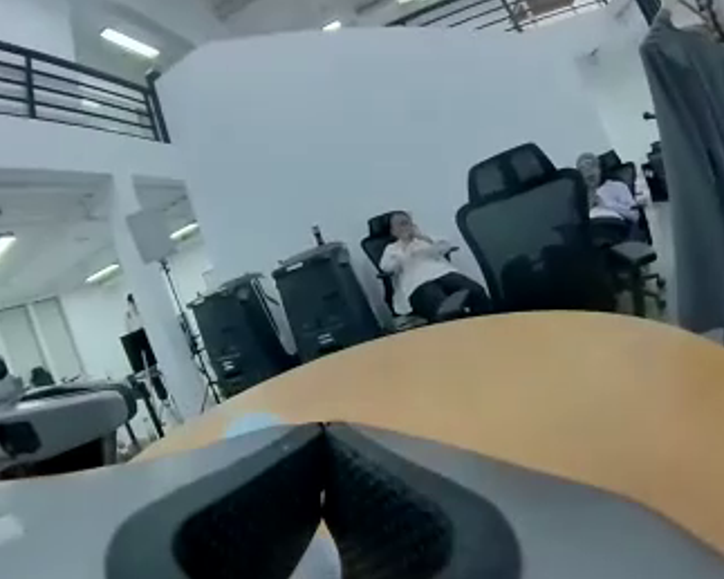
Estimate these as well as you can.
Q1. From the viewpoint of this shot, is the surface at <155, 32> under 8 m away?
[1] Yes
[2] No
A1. 1

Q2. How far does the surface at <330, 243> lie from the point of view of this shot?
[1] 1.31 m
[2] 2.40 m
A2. 2

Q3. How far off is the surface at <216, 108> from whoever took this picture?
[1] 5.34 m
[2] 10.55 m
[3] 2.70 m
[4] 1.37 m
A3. 3

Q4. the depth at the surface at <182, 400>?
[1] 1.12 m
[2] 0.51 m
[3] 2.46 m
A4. 3

